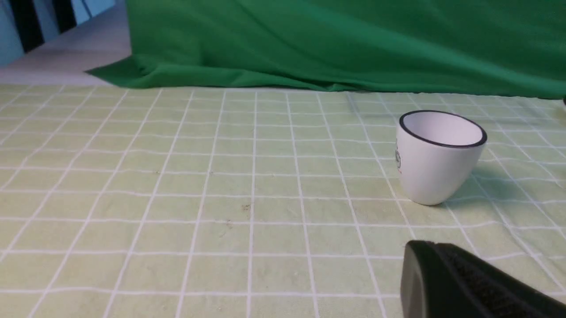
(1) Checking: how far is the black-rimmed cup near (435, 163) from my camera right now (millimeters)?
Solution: 349 millimeters
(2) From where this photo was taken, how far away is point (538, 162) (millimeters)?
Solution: 473 millimeters
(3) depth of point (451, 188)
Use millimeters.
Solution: 370 millimeters
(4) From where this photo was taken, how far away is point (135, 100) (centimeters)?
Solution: 57 centimeters
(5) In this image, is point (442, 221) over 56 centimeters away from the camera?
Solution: no
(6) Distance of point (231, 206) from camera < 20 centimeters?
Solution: no
